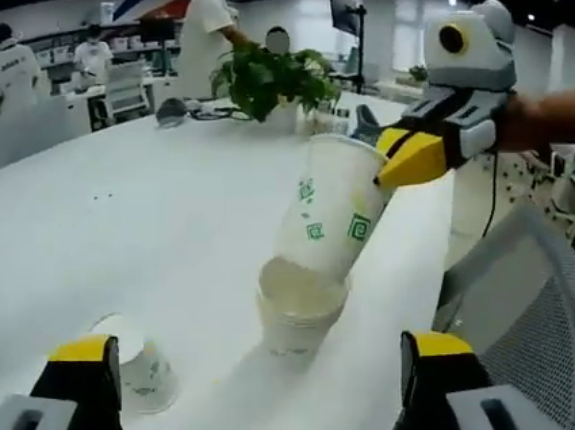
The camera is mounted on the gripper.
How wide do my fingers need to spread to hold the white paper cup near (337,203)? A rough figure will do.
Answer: Something like 57 mm.
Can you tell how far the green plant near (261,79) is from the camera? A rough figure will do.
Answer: Approximately 737 mm.
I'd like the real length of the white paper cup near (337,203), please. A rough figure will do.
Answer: 81 mm end to end.
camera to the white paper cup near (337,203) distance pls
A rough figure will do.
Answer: It's 166 mm away.
